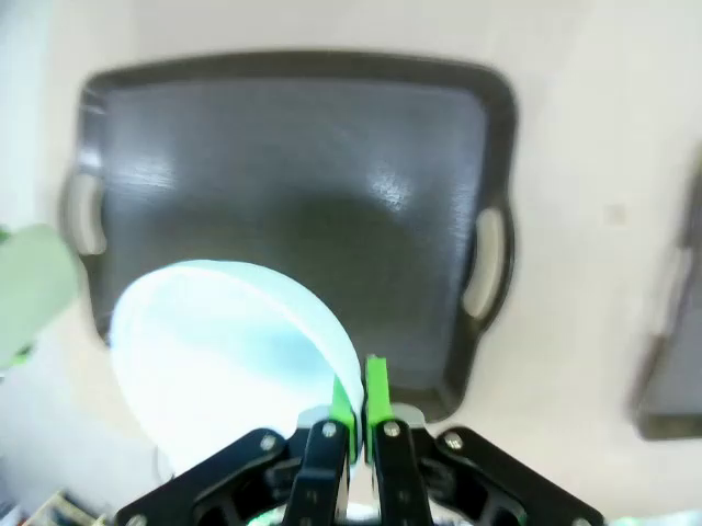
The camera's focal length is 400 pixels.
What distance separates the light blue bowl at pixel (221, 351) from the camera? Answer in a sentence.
Its depth is about 17.0 cm.

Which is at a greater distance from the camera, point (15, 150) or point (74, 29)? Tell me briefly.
Looks like point (15, 150).

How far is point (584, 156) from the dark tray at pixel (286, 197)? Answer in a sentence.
My estimate is 23.5 cm.

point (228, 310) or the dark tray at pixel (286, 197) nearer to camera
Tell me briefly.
Going with point (228, 310).

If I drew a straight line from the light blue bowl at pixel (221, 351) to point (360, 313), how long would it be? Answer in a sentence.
That's roughly 17.7 cm.

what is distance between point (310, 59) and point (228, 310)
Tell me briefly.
Looks like 21.7 cm.

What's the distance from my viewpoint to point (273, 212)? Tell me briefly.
33.1 cm, roughly.

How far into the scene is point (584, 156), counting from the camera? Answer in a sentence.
It's roughly 24.1 cm from the lens.

